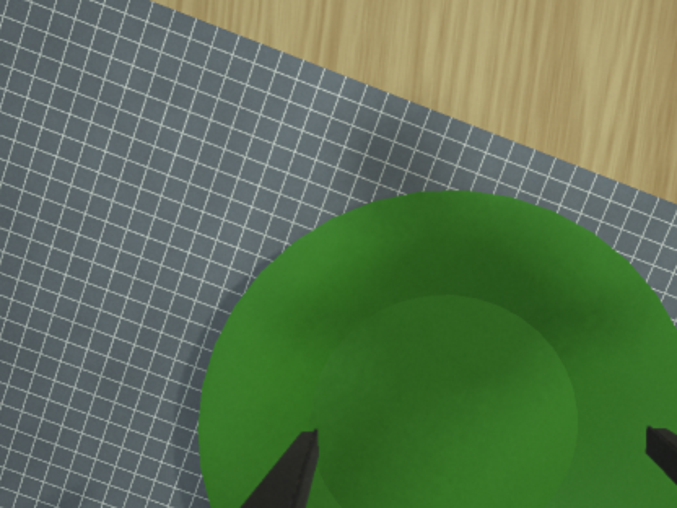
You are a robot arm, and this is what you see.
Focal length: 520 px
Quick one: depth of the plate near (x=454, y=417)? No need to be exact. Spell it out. Twenty-one centimetres.
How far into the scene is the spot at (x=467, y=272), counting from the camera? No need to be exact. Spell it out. Twenty centimetres.
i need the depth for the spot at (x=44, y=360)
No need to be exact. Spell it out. Twenty-three centimetres.
